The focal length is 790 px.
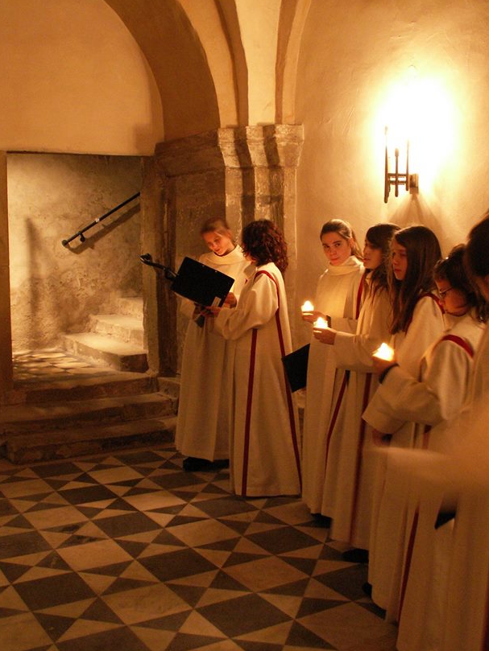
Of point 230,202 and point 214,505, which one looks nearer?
point 214,505

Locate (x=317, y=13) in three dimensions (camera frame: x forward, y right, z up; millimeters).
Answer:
(5585, 519, 2211)

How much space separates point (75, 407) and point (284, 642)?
384cm

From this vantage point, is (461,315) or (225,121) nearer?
(461,315)

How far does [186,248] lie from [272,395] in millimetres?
2119

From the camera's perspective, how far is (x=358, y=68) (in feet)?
17.0

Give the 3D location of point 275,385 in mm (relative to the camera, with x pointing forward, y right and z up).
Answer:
(5184, 200, -389)

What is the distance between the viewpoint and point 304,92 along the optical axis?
5.82 metres

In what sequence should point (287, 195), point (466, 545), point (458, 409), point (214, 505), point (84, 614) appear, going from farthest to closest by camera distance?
point (287, 195) > point (214, 505) > point (84, 614) > point (458, 409) > point (466, 545)

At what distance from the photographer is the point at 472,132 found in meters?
4.22

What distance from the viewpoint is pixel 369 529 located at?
4.13 meters

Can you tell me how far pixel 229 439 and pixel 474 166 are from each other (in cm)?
236

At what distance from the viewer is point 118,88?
265 inches

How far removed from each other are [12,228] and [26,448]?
13.4ft

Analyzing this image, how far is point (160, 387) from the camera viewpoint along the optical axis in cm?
729

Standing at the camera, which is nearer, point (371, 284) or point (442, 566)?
point (442, 566)

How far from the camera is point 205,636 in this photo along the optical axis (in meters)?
3.38

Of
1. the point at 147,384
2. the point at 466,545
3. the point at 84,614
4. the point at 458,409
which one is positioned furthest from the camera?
the point at 147,384

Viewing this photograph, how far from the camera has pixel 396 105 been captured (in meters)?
4.83

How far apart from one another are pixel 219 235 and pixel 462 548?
3671mm

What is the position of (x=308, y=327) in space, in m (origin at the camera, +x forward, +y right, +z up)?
(5.97, 0.49, -0.02)

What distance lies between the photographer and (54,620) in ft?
11.5

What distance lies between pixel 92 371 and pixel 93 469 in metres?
2.13
